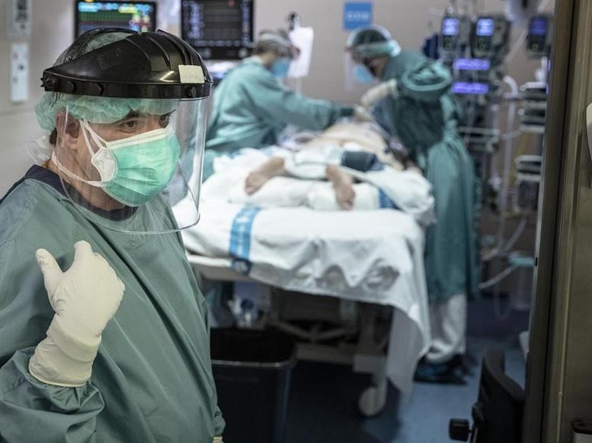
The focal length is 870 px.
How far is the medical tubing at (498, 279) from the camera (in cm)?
560.5
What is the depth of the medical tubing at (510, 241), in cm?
559.4
